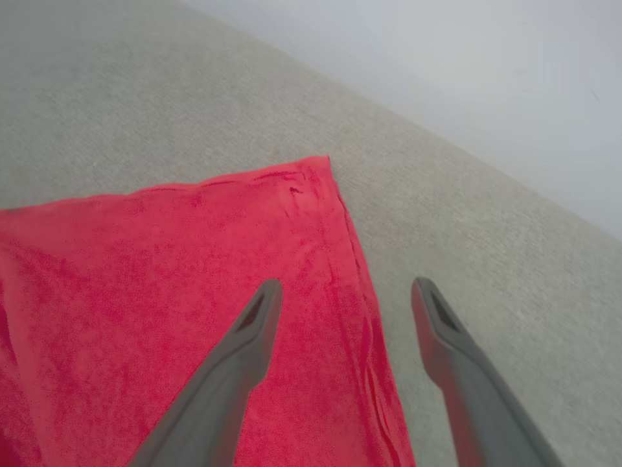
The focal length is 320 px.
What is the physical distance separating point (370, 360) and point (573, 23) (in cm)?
36.4

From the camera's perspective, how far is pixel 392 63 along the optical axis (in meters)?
0.418

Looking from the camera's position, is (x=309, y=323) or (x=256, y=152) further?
(x=256, y=152)

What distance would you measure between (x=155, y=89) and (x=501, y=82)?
1.227 feet

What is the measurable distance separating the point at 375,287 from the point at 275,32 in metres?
0.446

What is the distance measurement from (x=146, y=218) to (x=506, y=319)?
10.38 inches

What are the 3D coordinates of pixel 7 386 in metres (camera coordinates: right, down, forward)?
(-0.174, 0.088, 0.190)

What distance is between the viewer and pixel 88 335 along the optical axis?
0.663ft

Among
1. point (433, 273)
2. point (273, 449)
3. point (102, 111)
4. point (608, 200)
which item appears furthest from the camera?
point (608, 200)

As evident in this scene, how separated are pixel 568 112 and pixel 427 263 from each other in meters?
0.288

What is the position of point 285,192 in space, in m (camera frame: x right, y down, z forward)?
(-0.019, -0.031, 0.244)

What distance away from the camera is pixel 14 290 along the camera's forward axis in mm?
211

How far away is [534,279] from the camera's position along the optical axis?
0.226 metres

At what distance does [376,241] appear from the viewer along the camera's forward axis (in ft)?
0.766

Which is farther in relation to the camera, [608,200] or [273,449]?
[608,200]

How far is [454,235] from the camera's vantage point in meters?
0.240

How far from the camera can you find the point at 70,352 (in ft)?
0.648

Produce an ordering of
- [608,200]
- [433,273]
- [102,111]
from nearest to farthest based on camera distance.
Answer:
[433,273], [102,111], [608,200]

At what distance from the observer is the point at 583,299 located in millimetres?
221

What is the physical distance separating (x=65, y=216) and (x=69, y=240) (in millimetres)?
20

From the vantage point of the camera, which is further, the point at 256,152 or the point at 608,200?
the point at 608,200

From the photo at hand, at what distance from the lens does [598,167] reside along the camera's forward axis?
360 mm

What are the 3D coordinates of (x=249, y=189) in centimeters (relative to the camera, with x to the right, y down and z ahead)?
(-4.6, -3.3, 24.5)
